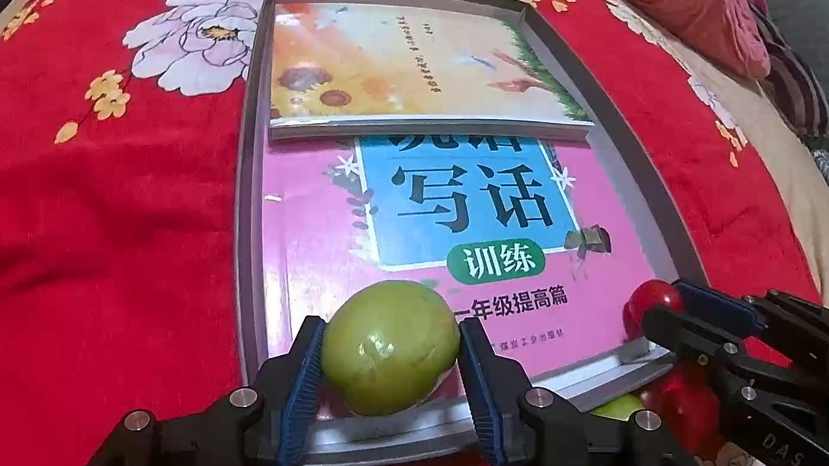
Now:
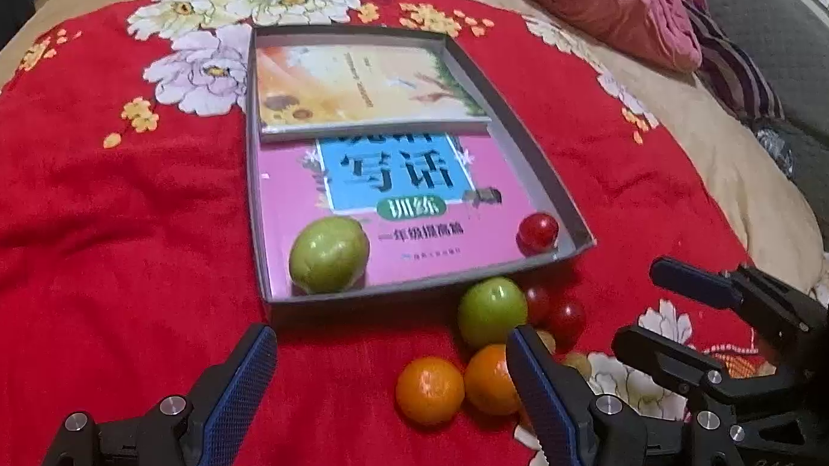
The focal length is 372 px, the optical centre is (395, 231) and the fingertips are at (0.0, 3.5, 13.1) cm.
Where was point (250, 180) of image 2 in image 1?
[246, 206]
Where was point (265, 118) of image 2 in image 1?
[277, 103]
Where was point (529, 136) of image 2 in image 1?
[644, 155]
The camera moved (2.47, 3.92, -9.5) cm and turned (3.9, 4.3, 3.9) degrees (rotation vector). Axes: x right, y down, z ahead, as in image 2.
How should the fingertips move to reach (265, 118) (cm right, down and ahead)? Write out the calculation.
Same point in image 1: (277, 103)
Lens distortion: too large to triangulate
Depth by eye: about 26.9 cm
Right of the camera: about -10.2 cm
Down from the camera: about -8.8 cm
From the fingertips = (right, down, depth) - fingertips = (-10.2, -8.8, 26.9) - (0.0, 3.5, 13.1) = (-10.2, -12.3, 13.8) cm
Is that point where the fingertips would close? no
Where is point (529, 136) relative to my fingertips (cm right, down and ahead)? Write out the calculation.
Same point in image 1: (644, 155)
Lens distortion: too large to triangulate
Depth by eye: about 30.4 cm
Right of the camera: about 11.7 cm
Down from the camera: about -8.3 cm
From the fingertips = (right, down, depth) - fingertips = (11.7, -8.3, 30.4) - (0.0, 3.5, 13.1) = (11.7, -11.8, 17.3) cm
Is that point where the fingertips would close? no
